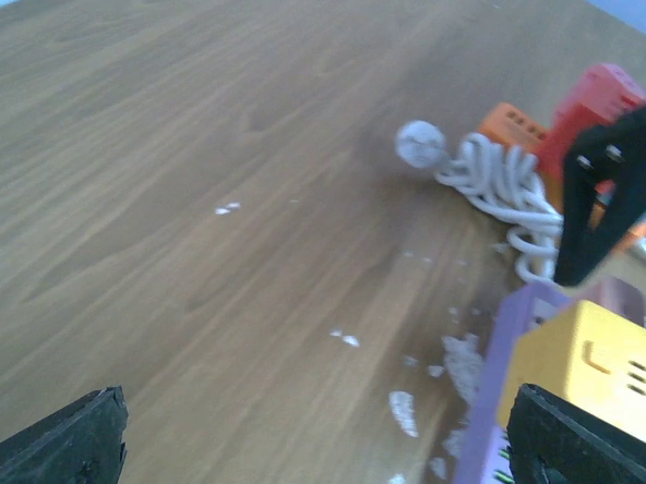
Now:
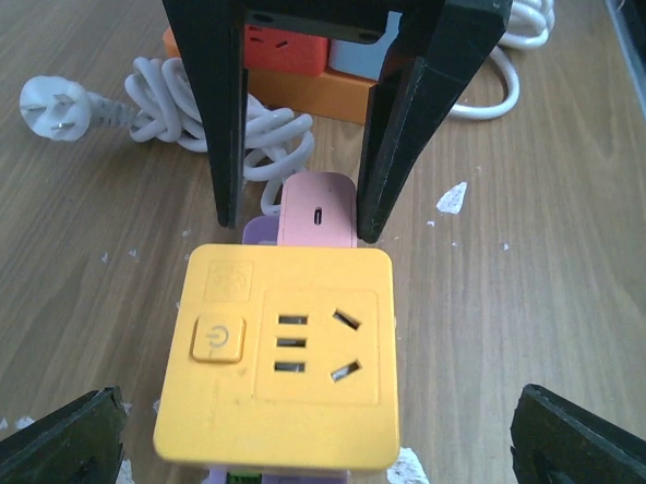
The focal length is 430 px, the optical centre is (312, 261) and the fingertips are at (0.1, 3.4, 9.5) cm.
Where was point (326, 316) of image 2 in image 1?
out of view
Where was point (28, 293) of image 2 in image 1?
[358, 255]
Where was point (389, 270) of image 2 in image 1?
out of view
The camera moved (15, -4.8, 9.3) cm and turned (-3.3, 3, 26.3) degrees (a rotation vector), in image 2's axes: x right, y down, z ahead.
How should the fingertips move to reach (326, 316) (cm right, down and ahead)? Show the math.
In image 1: out of view, so can't triangulate
Depth ≈ 11.4 cm
Right of the camera = (x - centre x) * depth / focal length = (326 - 312) * 11.4 / 430 = 0.4 cm
Down from the camera = (y - centre y) * depth / focal length = (316 - 261) * 11.4 / 430 = 1.5 cm
Offset = (right, down, depth) - fingertips = (0.4, 1.5, 11.4) - (0.1, 3.4, 9.5) = (0.3, -1.9, 1.9) cm
Between the fingers? no
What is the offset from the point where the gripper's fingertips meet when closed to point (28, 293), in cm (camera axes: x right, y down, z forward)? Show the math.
In image 1: (358, 255)
Lens distortion: small
Corrected for the turn = (358, 255) rotated by (3.3, -3, -26.3) degrees = (323, 216)
Parallax in x = 323 - 28 = 295 px
Pixels from centre = 323 - 312 = 11 px
Depth = (focal length * move right - pixels from centre * move ahead) / parallax = (430 * 15 - 11 * 9.3) / 295 = (6450 - 102.3) / 295 = 6347.7 / 295 = 21.5 cm
Right of the camera ≈ -14.4 cm
Down from the camera ≈ 1.6 cm
Offset = (right, down, depth) - fingertips = (-14.4, 1.6, 21.5) - (0.1, 3.4, 9.5) = (-14.5, -1.8, 12.0) cm
Between the fingers? no
